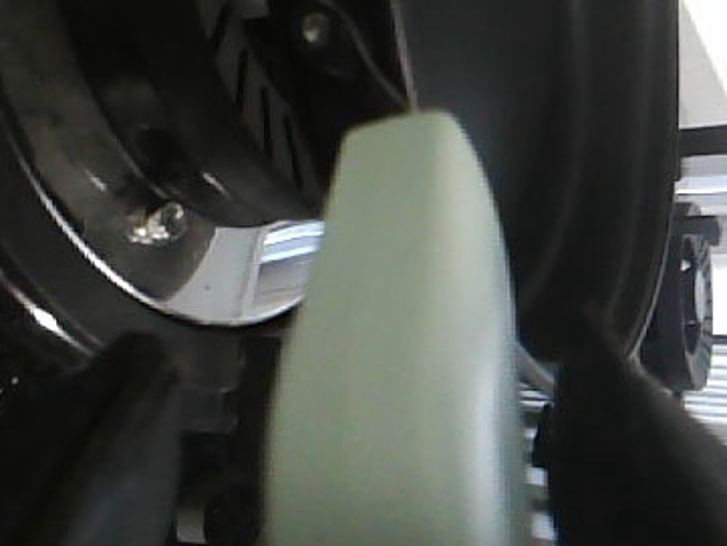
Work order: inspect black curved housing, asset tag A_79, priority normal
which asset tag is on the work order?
The asset tag on the work order is A_79.
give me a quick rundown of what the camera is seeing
A smooth, pale grey-green object with a blunt end stands upright close to the camera, between two dark blurry gripper fingers. Behind it are glossy black curved parts, with a shiny rim and a couple of screws or bolts on the left. Bright light comes in along the right side, where some more dark parts are visible.
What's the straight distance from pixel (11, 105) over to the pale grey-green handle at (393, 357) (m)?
roughly 0.101 m
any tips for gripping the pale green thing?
Close the fingers evenly on its two long sides with moderate force, since the surface looks smooth and could slip.
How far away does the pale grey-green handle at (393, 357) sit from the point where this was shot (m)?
roughly 0.092 m
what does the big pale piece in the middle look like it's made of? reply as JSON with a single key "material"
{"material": "plastic"}
